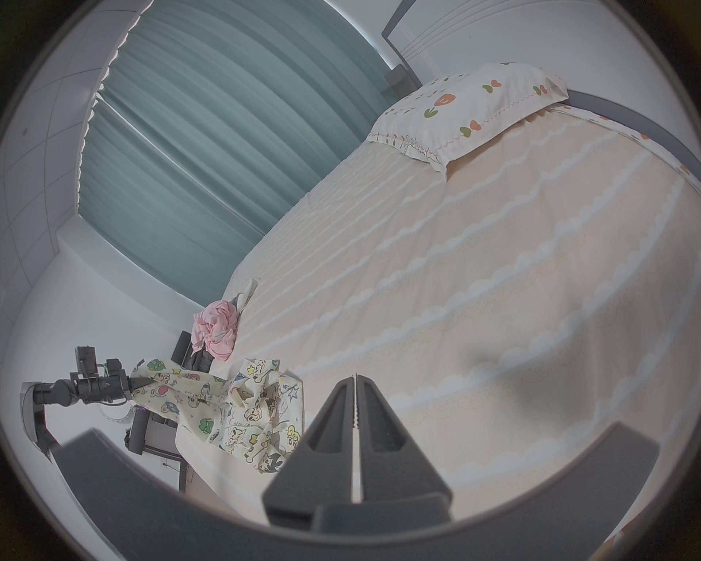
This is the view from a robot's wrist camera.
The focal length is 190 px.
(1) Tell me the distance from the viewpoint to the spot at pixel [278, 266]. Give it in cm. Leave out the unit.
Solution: 67.1
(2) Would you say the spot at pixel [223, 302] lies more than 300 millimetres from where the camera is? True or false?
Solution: true
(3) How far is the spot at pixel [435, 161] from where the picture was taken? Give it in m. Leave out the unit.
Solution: 0.301
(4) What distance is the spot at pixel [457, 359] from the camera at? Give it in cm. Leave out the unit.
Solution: 15.4
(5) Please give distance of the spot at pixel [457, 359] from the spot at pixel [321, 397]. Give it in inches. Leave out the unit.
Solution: 7.2
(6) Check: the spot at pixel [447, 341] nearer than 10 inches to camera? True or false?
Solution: true
